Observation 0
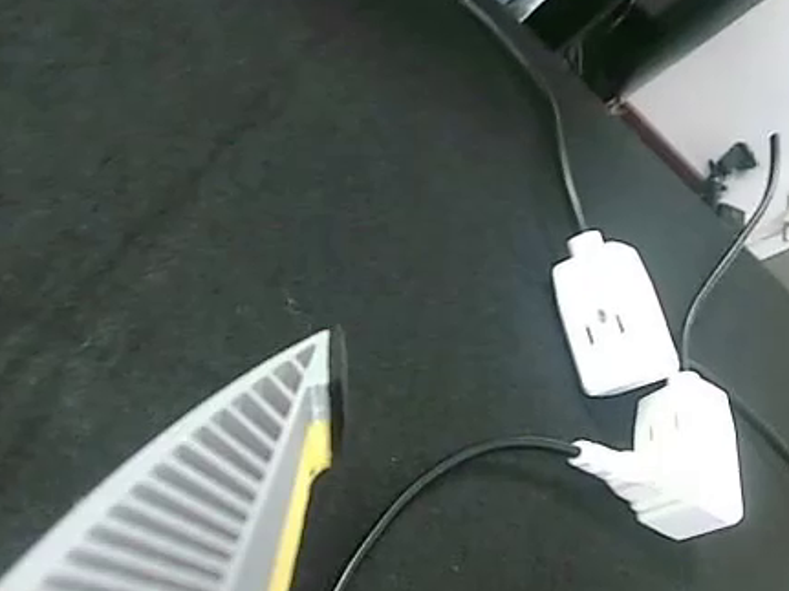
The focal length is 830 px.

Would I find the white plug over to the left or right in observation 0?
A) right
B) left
A) right
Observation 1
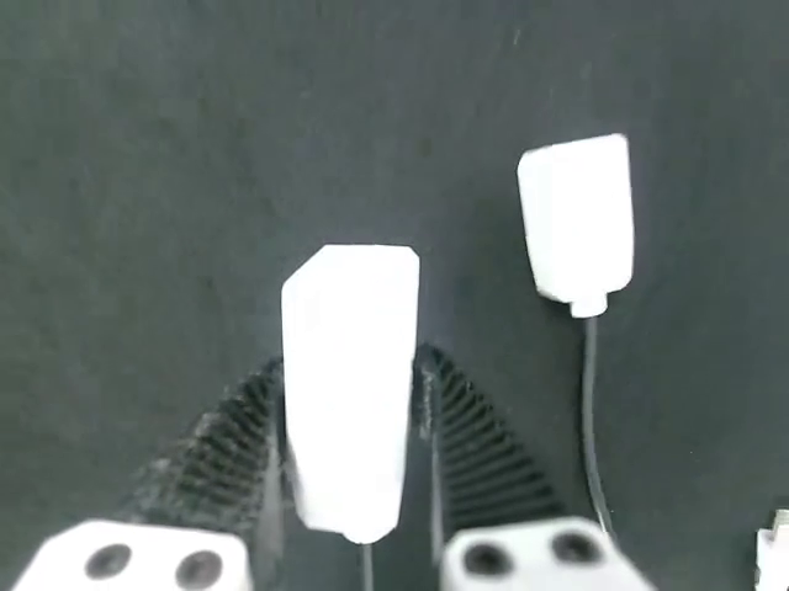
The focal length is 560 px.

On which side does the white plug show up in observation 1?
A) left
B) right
B) right
